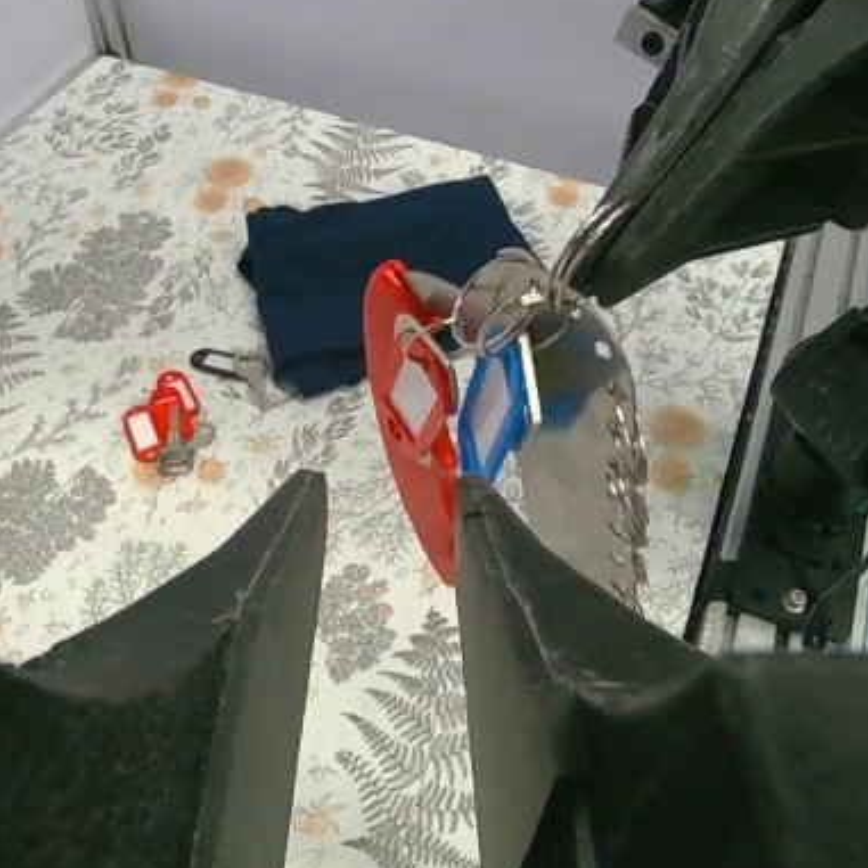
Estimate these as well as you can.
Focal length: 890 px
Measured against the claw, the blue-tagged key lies right.
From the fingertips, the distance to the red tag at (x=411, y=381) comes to six centimetres.
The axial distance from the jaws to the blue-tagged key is three centimetres.
